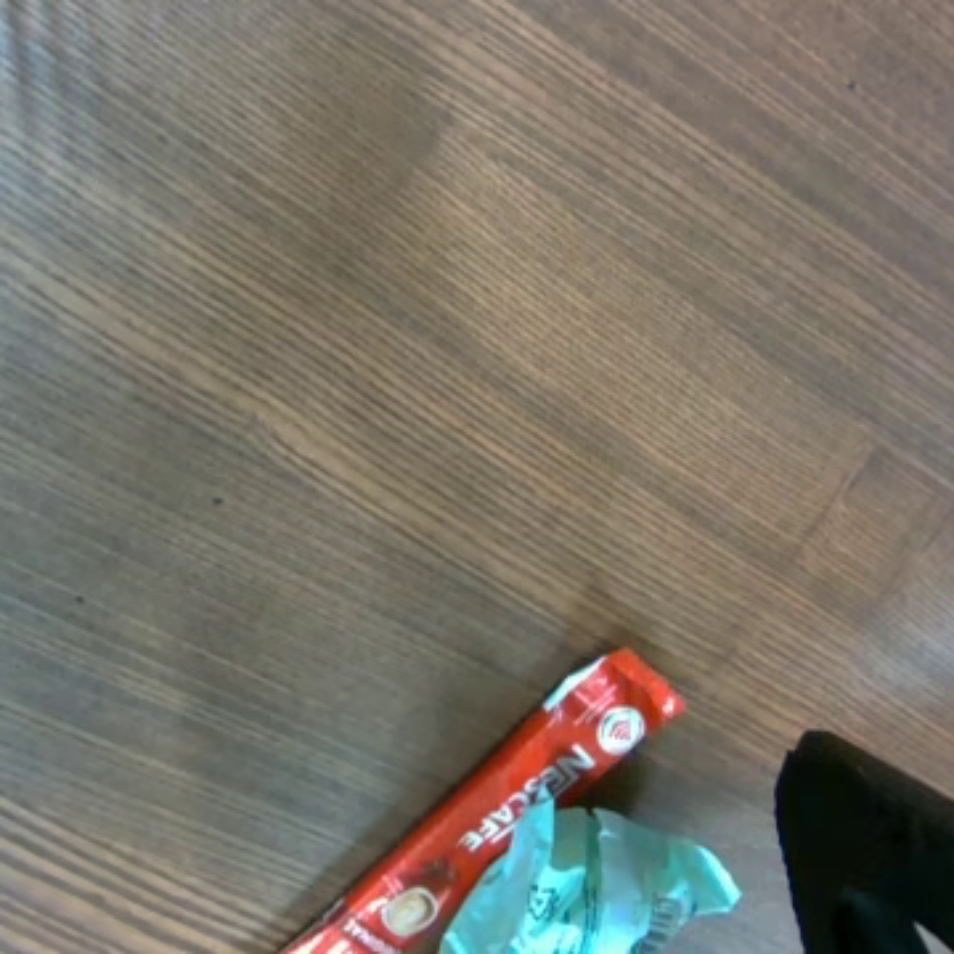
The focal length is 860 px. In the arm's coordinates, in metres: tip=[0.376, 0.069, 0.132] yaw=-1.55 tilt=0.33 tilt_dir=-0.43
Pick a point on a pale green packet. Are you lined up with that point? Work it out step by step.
Pale green packet: pixel (594, 889)
Where the gripper would land: (275, 515)
Offset right in the image ≈ 0.080 m
Offset up in the image ≈ -0.092 m
Image right, in the arm's axes = (cos(yaw), sin(yaw)) = (cos(-1.55), sin(-1.55)) = (0.021, -1.000)
Image up, in the arm's axes = (-sin(yaw), cos(yaw)) = (1.000, 0.021)
Move = offset right × image right + offset up × image up = 0.080 × (0.021, -1.000) + (-0.092) × (1.000, 0.021) = (-0.090, -0.082) m
Target = tip + move = (0.376, 0.069) + (-0.090, -0.082) = (0.286, -0.013) m
Distance to move = √((-0.090)² + (-0.082)²) = 0.122 m
Lined up (within 0.02 m)? 0.122 ≥ 0.02, so no
